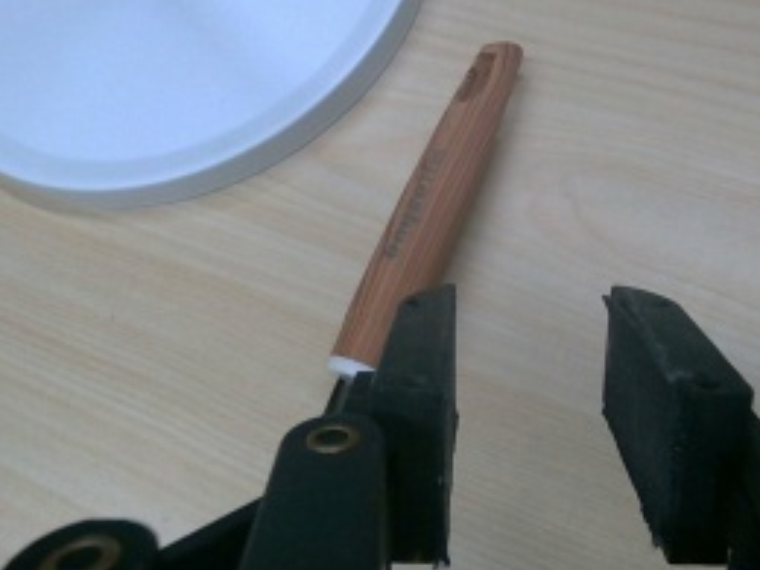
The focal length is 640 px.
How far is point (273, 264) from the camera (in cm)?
21.1
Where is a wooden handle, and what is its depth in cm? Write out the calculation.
Position in the image: (407, 261)
Edge pixels: (402, 197), (461, 225)
Apparent size = √((461 − 402)² + (225 − 197)²) = 65 px
Physical size ≈ 1.9 cm
Depth = focal length × physical size / apparent size = 640 × 1.9 / 65 = 18.7 cm
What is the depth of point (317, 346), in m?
0.201
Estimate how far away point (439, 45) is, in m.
0.228
